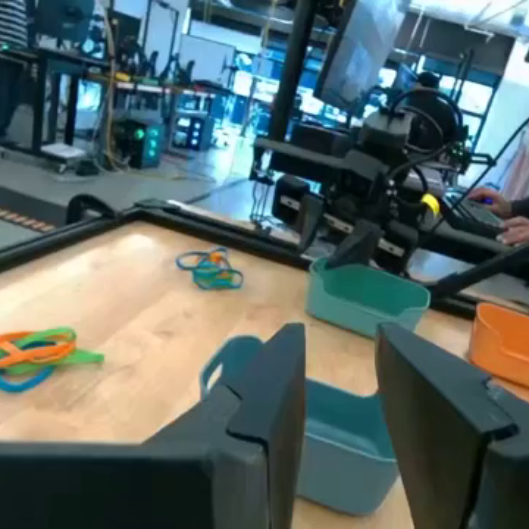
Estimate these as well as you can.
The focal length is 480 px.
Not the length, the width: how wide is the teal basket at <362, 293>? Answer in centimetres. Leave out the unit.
14
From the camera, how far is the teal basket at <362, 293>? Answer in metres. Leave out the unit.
0.68
